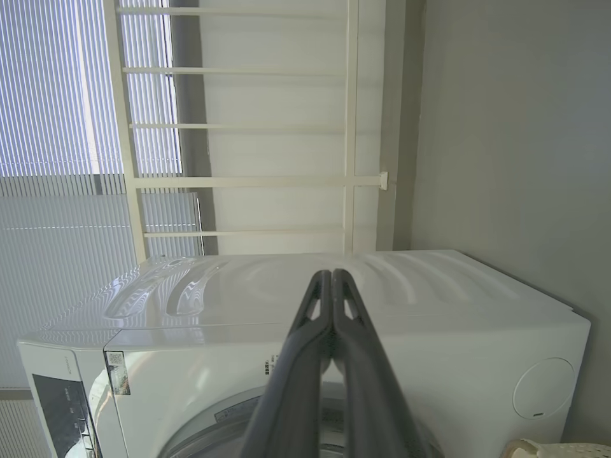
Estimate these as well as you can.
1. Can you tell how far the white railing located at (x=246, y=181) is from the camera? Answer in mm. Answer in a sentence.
It's about 1145 mm away.
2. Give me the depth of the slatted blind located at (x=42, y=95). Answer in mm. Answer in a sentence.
It's about 1111 mm away.
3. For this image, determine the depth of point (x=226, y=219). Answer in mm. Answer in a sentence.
It's 1208 mm away.
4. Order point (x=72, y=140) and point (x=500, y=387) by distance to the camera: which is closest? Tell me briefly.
Point (x=500, y=387), I think.
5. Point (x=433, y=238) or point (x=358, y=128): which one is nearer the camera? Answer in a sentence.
That's point (x=433, y=238).
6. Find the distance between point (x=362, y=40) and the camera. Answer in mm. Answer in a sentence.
It's about 1126 mm away.
